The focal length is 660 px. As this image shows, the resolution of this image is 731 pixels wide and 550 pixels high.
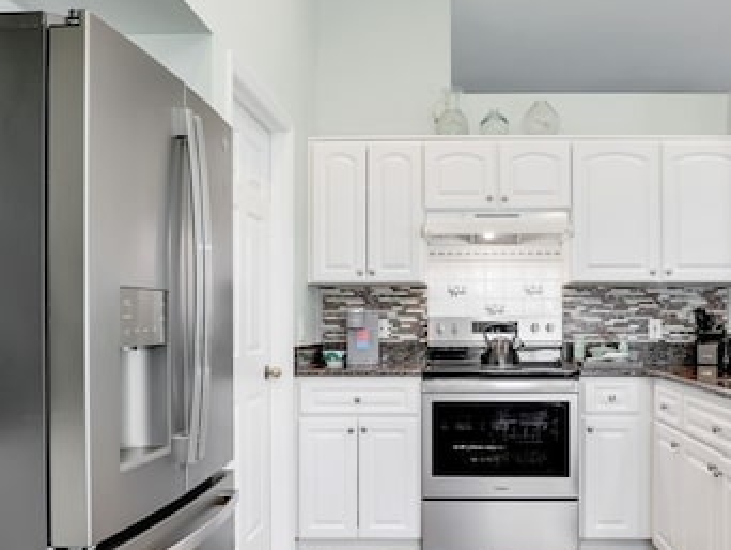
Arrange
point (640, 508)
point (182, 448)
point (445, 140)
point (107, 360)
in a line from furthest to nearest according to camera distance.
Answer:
point (445, 140)
point (640, 508)
point (182, 448)
point (107, 360)

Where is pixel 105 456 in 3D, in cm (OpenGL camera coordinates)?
(-50, -36, -133)

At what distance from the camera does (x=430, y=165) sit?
12.0 feet

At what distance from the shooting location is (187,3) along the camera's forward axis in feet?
6.88

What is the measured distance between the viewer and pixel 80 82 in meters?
1.34

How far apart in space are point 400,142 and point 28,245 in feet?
8.54

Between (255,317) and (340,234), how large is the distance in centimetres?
93

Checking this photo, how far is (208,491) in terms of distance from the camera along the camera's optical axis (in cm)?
183

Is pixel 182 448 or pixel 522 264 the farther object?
pixel 522 264

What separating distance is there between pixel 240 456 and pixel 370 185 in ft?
5.54

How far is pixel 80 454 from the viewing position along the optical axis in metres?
1.28

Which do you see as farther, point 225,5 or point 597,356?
point 597,356

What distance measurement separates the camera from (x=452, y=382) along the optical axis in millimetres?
3189

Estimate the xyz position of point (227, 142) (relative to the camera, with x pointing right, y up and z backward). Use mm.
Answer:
(-406, 396, -2101)

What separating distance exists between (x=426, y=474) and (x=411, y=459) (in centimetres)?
11

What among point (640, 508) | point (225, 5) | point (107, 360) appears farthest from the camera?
point (640, 508)

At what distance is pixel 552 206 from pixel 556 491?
1535 millimetres

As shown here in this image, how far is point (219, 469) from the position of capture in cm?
191

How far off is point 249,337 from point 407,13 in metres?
2.30

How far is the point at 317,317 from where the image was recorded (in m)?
3.91

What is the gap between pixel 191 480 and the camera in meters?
1.69

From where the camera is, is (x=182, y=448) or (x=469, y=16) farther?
(x=469, y=16)

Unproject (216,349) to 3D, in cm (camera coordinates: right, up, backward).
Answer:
(-41, -22, -189)
